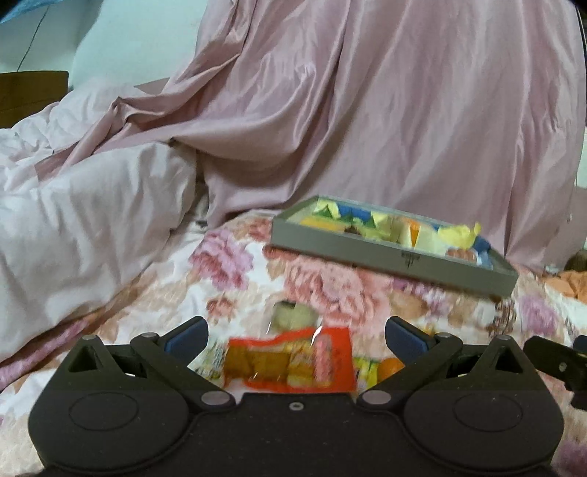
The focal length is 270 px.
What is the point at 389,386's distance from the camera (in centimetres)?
6.3

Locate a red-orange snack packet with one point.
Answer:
(289, 361)

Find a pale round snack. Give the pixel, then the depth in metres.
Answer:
(293, 315), 0.315 metres

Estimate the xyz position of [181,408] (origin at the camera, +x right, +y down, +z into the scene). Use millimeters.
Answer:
(-27, 36, 52)

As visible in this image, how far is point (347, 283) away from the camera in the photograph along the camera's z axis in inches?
13.93

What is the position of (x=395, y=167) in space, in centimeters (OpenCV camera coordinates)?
(22.8, -19.7, 58.1)

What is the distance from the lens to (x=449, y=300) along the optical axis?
321 millimetres

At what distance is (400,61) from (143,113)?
0.59 m

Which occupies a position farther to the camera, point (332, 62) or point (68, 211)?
point (332, 62)

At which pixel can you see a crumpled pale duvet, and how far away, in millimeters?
(73, 219), 223 millimeters

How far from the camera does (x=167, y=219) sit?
1.272ft

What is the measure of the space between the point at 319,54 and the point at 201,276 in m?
0.51

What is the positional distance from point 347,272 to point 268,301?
110mm

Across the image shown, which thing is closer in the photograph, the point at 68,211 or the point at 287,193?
the point at 68,211

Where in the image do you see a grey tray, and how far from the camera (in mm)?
[388, 258], 320 mm

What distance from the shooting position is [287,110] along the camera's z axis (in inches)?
17.82

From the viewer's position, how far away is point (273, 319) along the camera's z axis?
315 millimetres

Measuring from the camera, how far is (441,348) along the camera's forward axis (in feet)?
0.27

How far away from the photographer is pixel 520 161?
537mm

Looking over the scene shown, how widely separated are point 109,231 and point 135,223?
0.04 meters

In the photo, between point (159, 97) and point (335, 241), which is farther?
point (159, 97)
